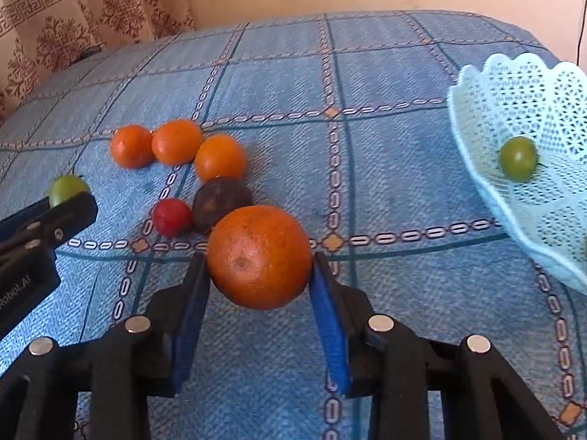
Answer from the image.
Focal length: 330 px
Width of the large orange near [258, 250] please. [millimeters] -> 36 millimeters
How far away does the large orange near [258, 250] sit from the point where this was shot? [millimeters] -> 105 millimeters
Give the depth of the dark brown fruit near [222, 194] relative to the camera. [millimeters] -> 196 millimeters
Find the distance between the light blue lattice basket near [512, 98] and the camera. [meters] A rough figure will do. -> 0.19 meters
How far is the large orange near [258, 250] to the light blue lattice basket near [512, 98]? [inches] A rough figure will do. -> 9 inches
